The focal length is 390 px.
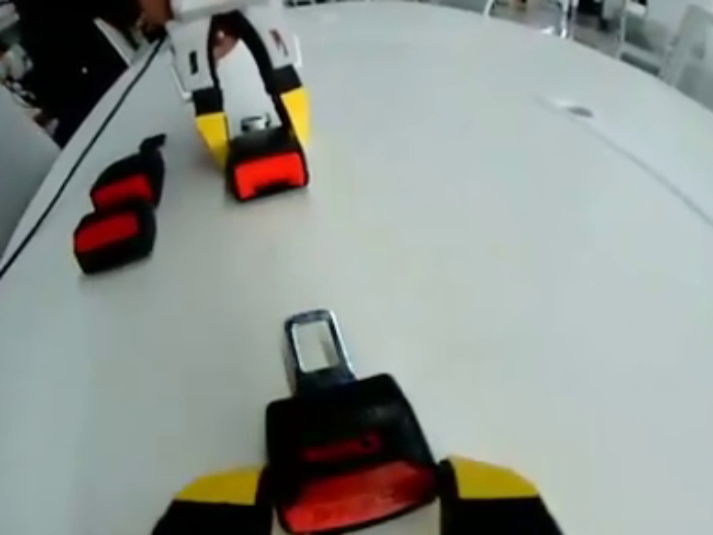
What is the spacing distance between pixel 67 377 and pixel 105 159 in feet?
0.92

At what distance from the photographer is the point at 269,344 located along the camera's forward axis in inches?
6.46

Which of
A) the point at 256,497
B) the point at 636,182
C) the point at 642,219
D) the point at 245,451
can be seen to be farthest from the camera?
the point at 636,182

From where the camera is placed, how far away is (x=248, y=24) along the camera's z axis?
0.786 feet

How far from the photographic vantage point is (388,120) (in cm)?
34.0

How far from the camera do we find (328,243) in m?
0.21

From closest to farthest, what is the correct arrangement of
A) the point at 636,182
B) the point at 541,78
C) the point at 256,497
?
the point at 256,497
the point at 636,182
the point at 541,78

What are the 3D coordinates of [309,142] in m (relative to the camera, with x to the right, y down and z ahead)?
(-0.038, -0.105, 0.310)

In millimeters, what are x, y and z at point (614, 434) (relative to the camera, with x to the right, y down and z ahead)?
(109, 67, 124)

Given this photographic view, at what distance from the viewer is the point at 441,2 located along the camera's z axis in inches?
54.11

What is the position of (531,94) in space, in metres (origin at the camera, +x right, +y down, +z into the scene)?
(0.222, -0.221, 0.419)

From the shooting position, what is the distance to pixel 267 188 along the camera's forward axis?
240mm

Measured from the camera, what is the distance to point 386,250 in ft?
0.68

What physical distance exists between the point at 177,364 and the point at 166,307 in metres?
0.04

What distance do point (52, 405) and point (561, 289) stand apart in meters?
0.27

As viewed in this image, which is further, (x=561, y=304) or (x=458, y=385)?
(x=561, y=304)

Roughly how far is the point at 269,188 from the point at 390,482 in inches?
7.63

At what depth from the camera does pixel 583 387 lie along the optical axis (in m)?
0.14

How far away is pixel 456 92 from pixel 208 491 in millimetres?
445

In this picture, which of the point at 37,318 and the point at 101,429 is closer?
the point at 101,429

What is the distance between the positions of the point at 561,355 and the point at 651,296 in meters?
0.09

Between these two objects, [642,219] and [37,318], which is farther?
[642,219]

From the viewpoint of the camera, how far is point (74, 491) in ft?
0.35
